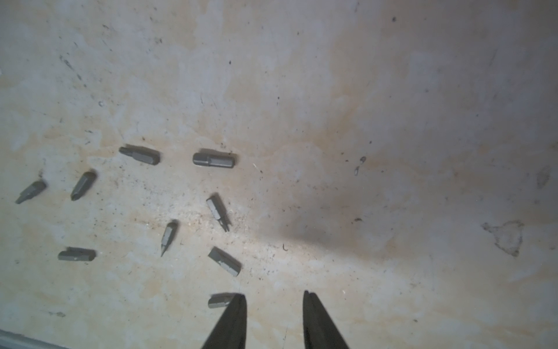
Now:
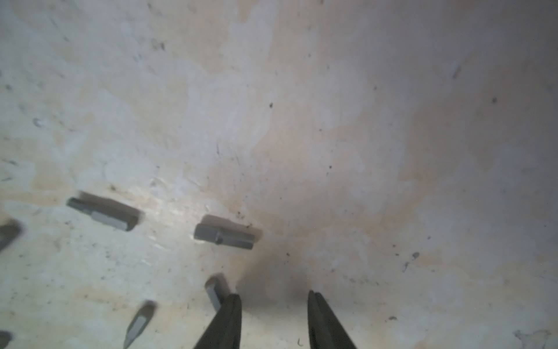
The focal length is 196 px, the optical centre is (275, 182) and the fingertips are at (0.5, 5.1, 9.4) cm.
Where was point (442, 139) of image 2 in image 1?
[359, 58]
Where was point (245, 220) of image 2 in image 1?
[227, 149]
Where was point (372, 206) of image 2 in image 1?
[316, 122]
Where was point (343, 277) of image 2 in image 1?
[307, 185]
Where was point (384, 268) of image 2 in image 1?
[339, 174]
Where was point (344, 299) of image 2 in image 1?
[312, 205]
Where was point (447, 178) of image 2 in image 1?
[372, 89]
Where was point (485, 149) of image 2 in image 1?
[398, 59]
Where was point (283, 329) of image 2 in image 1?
[270, 236]
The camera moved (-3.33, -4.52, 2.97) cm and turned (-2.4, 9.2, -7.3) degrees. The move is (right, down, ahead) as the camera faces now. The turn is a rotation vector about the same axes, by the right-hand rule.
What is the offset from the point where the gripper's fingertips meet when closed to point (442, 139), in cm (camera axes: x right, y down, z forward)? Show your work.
Match in image 1: (359, 58)
Lens distortion: small
Without the rotation = (359, 58) rotated by (2.4, -9.2, 7.3) degrees = (340, 64)
Disparity in x = 340 - 442 = -102 px
Pixels from centre = 340 - 275 = 65 px
Depth = (focal length * move right - pixels from centre * move ahead) / disparity = (196 * (-3.33) - 65 * 2.97) / (-102) = (-652.68 - 193.05) / (-102) = -845.73 / (-102) = 8.3 cm
Right of the camera = (x - centre x) * depth / focal length = (442 - 275) * 8.3 / 196 = 7.1 cm
Down from the camera = (y - centre y) * depth / focal length = (139 - 182) * 8.3 / 196 = -1.8 cm
From the fingertips = (right, down, depth) - fingertips = (7.1, -1.8, 8.3) - (0.5, 5.1, 9.4) = (6.6, -6.9, -1.1) cm
Between the fingers? no
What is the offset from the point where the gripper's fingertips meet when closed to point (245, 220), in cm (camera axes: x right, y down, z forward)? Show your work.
Match in image 1: (227, 149)
Lens distortion: small
Without the rotation = (227, 149) rotated by (2.4, -9.2, 7.3) degrees = (197, 130)
Disparity in y = 130 - 220 = -90 px
Pixels from centre = 130 - 182 = -52 px
Depth = (focal length * move down - pixels from centre * move ahead) / disparity = (196 * (-4.52) - (-52) * 2.97) / (-90) = (-885.92 - (-154.44)) / (-90) = -731.48 / (-90) = 8.1 cm
Right of the camera = (x - centre x) * depth / focal length = (245 - 275) * 8.1 / 196 = -1.2 cm
Down from the camera = (y - centre y) * depth / focal length = (220 - 182) * 8.1 / 196 = 1.6 cm
From the fingertips = (right, down, depth) - fingertips = (-1.2, 1.6, 8.1) - (0.5, 5.1, 9.4) = (-1.7, -3.5, -1.3) cm
Between the fingers? no
